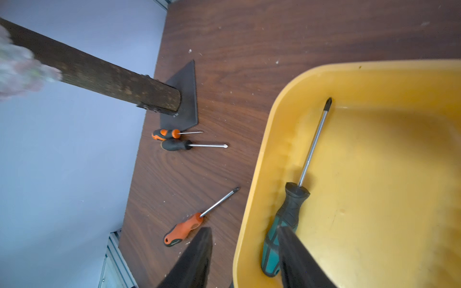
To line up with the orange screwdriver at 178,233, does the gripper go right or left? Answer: left
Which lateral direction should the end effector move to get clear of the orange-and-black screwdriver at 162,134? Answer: right
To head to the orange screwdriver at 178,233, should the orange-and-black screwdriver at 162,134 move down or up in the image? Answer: down
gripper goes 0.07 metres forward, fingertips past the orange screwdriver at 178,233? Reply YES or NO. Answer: NO
